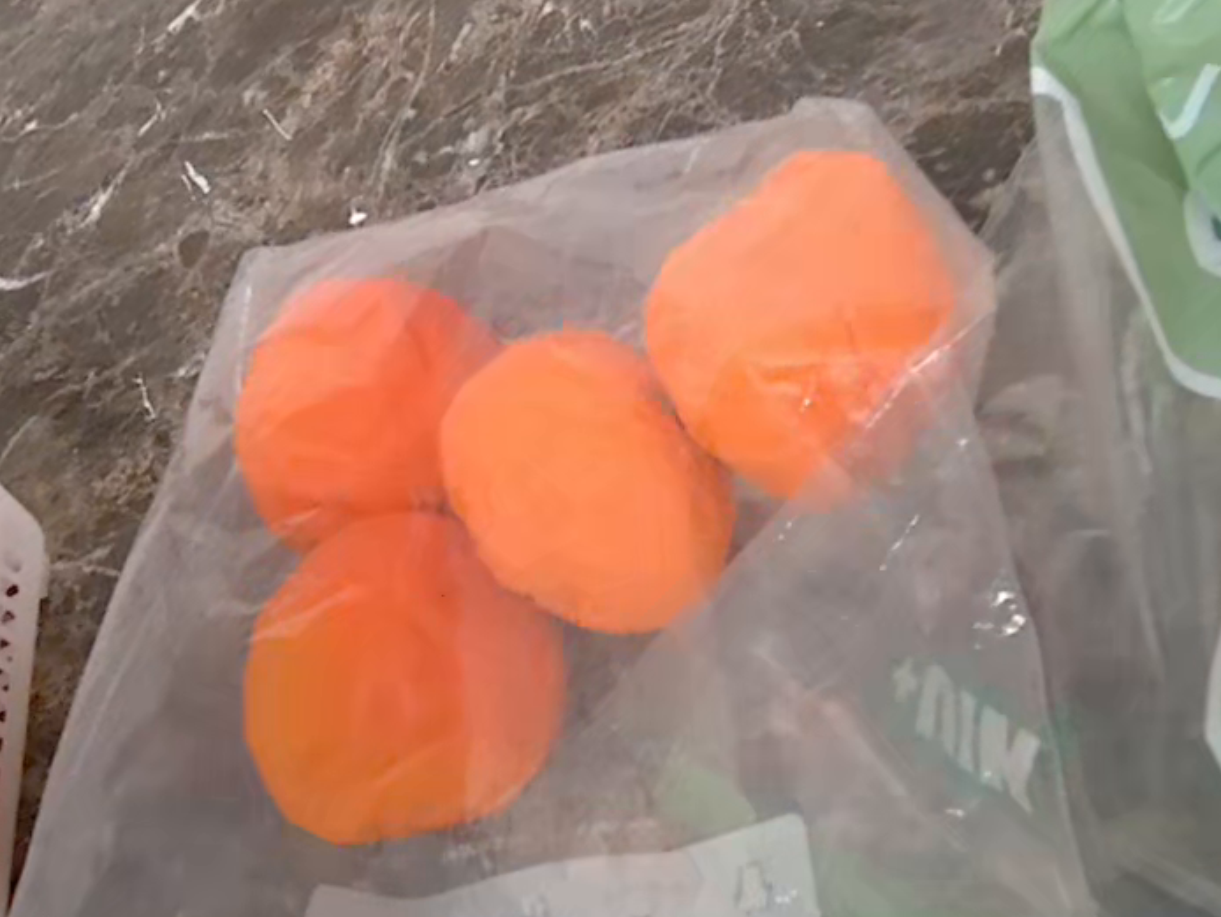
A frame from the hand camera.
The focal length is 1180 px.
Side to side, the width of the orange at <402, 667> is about 0.070 m.
